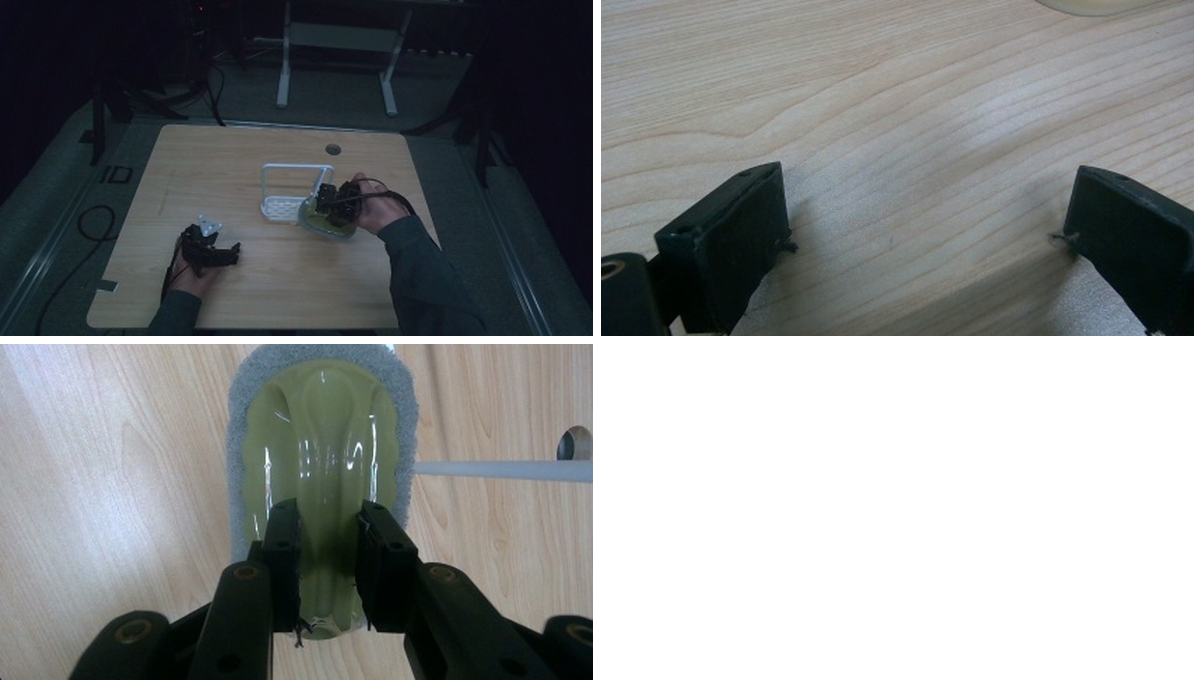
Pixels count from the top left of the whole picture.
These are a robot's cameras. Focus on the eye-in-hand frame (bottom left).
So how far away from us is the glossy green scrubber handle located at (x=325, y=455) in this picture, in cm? around 9.4 centimetres
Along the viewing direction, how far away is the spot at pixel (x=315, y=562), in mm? around 100 millimetres
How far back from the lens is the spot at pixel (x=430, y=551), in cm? around 27.4 centimetres
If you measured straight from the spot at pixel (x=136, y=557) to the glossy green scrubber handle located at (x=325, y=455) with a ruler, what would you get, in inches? around 6.8 inches
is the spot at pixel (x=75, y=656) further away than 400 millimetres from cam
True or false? false
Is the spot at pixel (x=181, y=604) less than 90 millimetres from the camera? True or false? false
